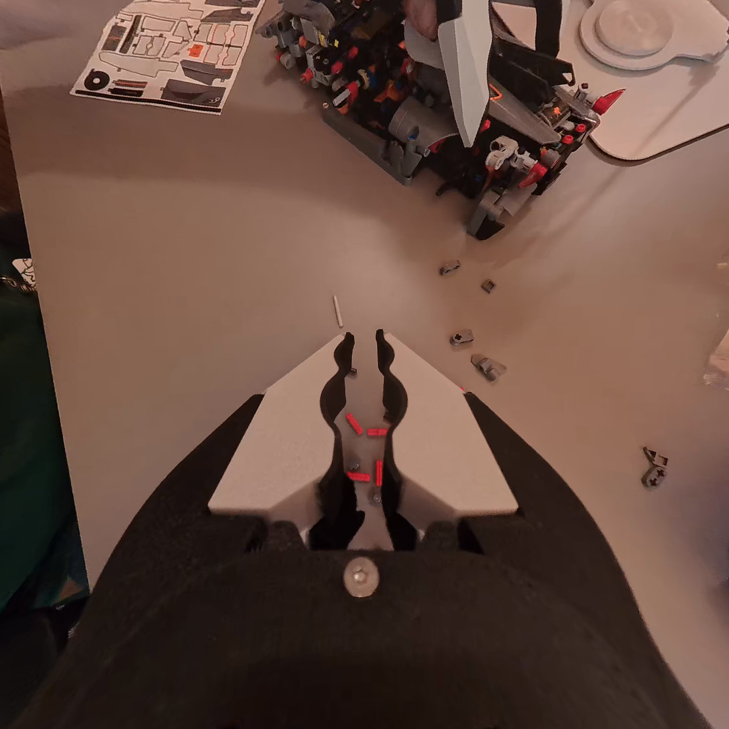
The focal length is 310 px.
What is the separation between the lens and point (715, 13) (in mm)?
268

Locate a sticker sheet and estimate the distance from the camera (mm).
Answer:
(165, 58), 294 mm

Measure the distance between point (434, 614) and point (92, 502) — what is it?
257 mm

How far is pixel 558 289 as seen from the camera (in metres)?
0.225

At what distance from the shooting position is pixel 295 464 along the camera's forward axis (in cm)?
7.2

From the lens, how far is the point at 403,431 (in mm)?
81

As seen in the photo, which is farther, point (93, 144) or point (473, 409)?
point (93, 144)

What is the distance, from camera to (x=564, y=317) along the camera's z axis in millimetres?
220

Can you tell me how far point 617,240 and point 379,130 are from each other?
20.6cm

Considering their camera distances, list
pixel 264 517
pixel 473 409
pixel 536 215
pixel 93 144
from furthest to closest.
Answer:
pixel 93 144 > pixel 536 215 > pixel 473 409 > pixel 264 517

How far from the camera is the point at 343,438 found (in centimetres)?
20.9

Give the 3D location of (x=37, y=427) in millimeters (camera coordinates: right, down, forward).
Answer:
(-230, 44, 217)

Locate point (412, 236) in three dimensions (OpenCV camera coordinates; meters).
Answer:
(0.038, -0.100, 0.240)

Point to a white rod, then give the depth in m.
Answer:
(337, 311), 0.227 m

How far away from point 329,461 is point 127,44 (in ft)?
1.518

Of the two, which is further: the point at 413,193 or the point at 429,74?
the point at 413,193

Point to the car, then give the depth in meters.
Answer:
(395,129), 0.216 meters

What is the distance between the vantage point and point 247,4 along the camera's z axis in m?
0.305

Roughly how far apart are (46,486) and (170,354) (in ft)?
0.429

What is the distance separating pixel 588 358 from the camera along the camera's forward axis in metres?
0.212
